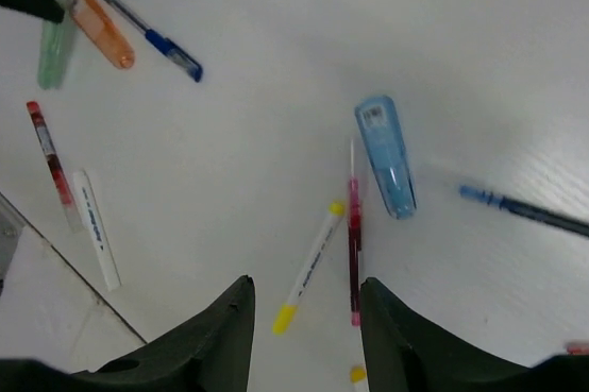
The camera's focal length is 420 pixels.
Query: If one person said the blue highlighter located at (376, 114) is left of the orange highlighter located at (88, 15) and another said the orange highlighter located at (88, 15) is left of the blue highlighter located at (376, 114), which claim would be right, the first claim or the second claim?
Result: the second claim
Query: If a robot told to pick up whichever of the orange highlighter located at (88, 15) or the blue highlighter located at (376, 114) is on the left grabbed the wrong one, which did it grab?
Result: the blue highlighter
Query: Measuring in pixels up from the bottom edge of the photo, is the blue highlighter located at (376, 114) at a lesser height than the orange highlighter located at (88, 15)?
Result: yes
